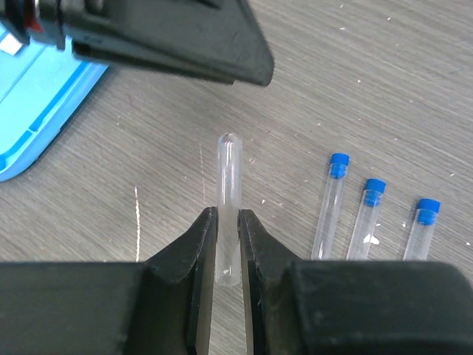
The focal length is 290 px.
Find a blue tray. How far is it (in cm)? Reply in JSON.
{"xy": [45, 84], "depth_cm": 25.0}
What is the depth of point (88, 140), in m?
0.24
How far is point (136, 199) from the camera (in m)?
0.23
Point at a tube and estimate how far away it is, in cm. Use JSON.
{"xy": [230, 146], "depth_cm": 14.4}
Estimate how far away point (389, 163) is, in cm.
22.3
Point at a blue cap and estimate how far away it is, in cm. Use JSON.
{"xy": [338, 162], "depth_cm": 22.3}
